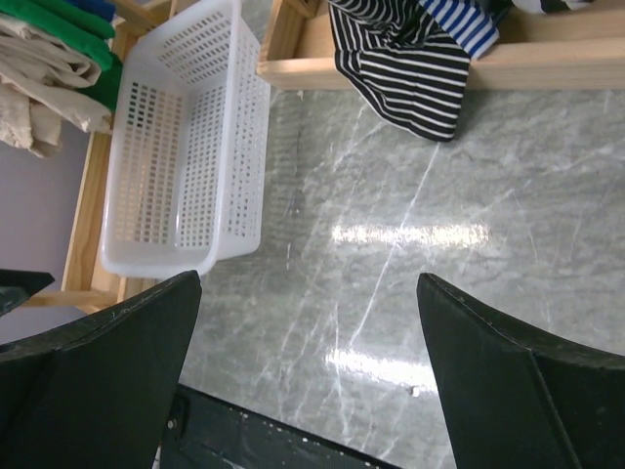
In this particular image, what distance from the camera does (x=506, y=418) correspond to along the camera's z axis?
0.257ft

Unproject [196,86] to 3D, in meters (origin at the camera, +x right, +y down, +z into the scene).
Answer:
(-0.206, -0.245, 0.640)

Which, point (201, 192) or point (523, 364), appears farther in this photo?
point (201, 192)

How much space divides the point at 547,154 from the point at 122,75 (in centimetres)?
58.8

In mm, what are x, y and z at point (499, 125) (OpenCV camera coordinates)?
(167, -99, 354)

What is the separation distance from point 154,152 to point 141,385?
0.581 metres

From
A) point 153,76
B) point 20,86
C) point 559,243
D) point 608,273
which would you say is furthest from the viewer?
point 153,76

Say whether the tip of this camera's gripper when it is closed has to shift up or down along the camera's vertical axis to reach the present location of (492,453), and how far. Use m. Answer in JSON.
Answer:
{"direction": "down", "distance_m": 0.031}

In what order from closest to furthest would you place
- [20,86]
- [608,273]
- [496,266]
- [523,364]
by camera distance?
1. [523,364]
2. [608,273]
3. [496,266]
4. [20,86]

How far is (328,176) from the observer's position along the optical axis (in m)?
0.463

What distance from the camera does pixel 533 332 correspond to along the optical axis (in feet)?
0.286

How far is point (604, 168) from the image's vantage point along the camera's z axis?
302 millimetres

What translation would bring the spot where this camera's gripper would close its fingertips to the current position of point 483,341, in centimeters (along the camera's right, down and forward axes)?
(4.4, 0.7, -6.0)

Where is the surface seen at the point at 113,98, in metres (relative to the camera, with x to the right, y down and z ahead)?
(-0.319, -0.208, 0.588)

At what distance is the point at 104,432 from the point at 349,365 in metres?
0.349

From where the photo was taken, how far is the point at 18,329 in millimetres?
719

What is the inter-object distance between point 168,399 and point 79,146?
2.757 ft

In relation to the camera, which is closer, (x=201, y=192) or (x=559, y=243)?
(x=559, y=243)

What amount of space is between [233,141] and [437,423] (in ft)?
1.175

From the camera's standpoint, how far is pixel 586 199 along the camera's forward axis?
0.307 meters

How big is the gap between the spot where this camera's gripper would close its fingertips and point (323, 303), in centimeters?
29.9

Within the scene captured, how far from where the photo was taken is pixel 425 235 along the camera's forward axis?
1.252 ft

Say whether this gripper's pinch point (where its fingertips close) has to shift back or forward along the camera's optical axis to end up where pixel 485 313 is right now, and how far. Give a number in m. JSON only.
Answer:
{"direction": "back", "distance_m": 0.049}

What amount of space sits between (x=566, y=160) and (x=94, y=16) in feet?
1.953

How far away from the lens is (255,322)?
1.640 ft

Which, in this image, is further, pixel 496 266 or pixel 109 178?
pixel 109 178

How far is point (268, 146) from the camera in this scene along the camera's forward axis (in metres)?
0.531
